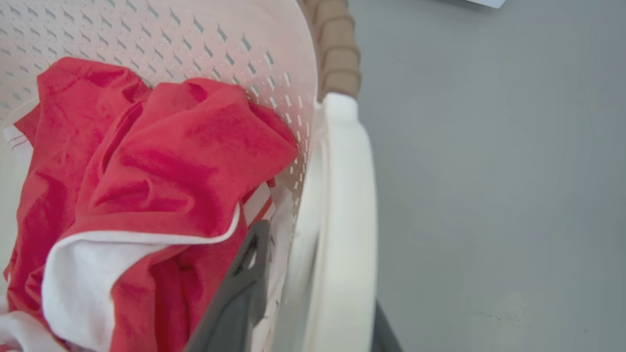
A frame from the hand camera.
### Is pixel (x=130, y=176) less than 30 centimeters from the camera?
Yes

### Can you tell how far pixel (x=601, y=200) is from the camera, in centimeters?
22.8 centimeters

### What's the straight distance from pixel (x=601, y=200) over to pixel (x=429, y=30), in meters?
0.168 meters

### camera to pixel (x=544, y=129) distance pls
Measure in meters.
0.238 meters

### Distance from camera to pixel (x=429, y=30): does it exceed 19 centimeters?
Yes

